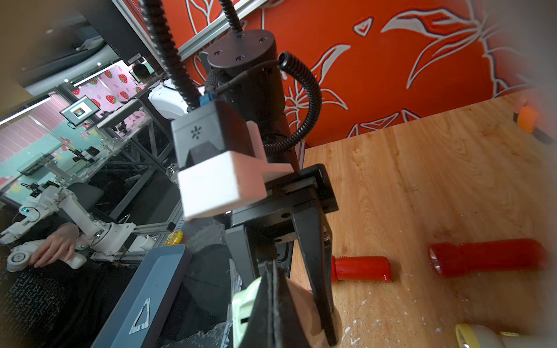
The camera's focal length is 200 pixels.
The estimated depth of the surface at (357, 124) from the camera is 646 mm.
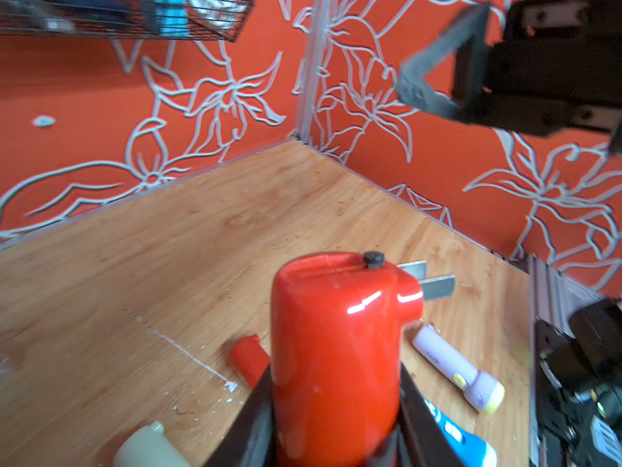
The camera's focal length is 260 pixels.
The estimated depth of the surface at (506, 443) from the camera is 320 mm.
